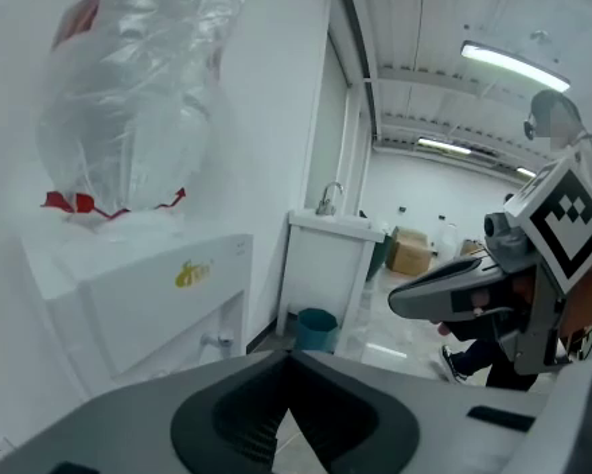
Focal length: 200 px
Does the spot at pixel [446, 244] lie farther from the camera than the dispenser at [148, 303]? yes
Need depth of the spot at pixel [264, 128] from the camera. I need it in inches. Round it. 30 in
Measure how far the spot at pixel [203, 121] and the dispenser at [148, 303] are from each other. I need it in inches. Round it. 10 in
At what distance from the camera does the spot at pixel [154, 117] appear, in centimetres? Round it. 18 cm
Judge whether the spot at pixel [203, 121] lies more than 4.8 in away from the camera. yes
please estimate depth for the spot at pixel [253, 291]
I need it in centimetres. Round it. 96 cm
